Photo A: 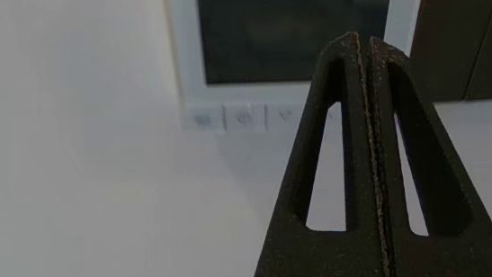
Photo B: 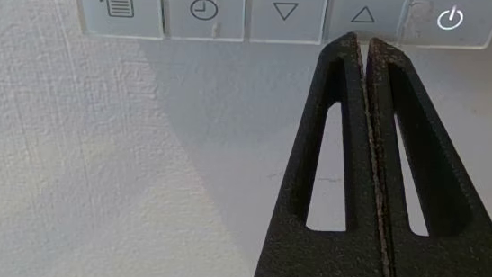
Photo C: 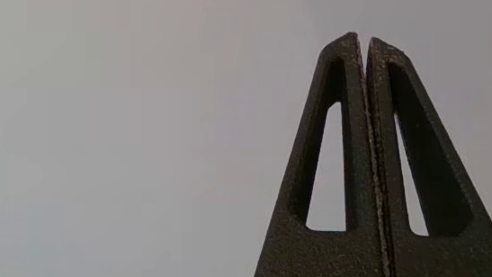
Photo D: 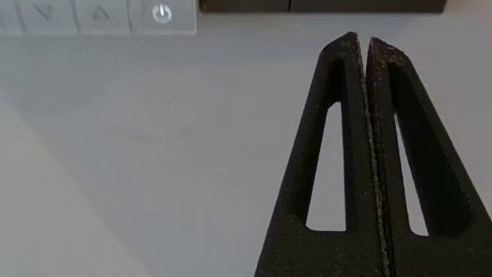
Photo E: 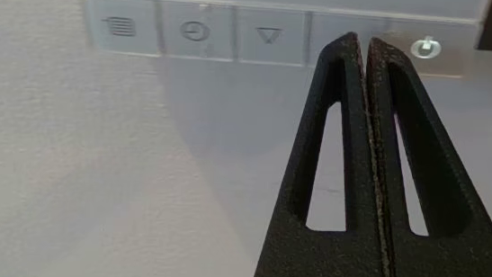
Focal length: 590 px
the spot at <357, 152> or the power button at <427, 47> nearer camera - the spot at <357, 152>
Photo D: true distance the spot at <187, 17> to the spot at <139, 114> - 0.06 m
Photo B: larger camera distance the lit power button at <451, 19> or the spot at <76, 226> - the spot at <76, 226>
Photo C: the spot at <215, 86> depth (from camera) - 0.39 m
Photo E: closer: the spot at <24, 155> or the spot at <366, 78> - the spot at <366, 78>
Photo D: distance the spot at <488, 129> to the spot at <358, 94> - 0.17 m
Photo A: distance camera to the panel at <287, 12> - 0.19 m
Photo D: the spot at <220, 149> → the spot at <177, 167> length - 0.02 m
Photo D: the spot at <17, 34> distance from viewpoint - 0.20 m
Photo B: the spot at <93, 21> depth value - 0.11 m
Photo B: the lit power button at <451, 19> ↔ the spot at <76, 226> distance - 0.13 m
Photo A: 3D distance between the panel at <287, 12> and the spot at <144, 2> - 0.05 m
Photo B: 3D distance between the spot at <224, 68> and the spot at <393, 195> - 0.07 m
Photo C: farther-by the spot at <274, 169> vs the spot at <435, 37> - 0.08 m
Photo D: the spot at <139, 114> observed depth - 0.23 m
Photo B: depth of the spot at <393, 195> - 0.09 m
